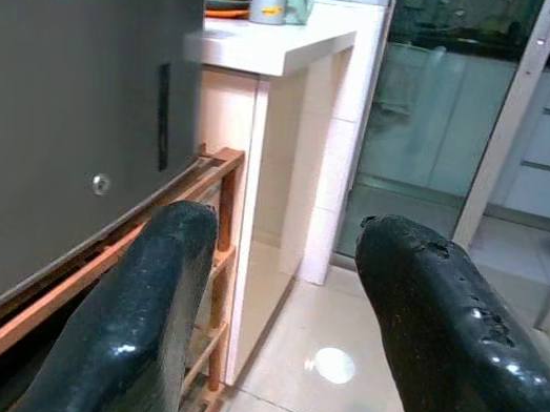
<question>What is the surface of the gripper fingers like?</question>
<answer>They are glossy and black, with rough, worn patches on the right one.</answer>
<question>How much distance separates the camera from the point at x=278, y=5 in mm?</question>
<answer>915 mm</answer>
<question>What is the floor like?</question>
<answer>It is a pale, shiny tiled floor with a bright light reflected in it.</answer>
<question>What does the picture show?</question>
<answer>Two black gripper fingers point into a room with a dark appliance-like box on a brown rack, a white counter, and a sliding glass door.</answer>
